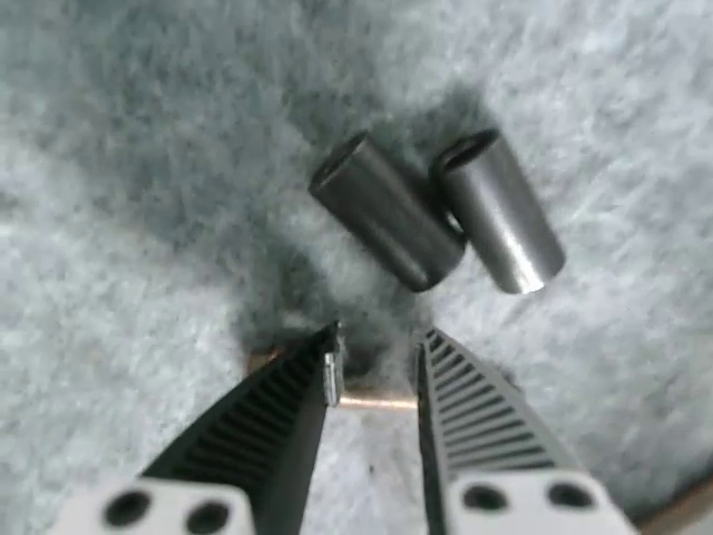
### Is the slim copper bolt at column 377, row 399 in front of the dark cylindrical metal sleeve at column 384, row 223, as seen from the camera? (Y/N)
N

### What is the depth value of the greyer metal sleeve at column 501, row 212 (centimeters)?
11.2 centimetres

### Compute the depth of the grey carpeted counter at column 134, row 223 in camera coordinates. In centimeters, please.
11.5 centimetres

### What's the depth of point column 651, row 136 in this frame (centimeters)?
12.6 centimetres

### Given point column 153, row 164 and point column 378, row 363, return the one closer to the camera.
Point column 153, row 164

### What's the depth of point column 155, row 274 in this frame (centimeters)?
11.9 centimetres

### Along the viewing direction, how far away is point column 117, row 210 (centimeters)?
11.3 centimetres

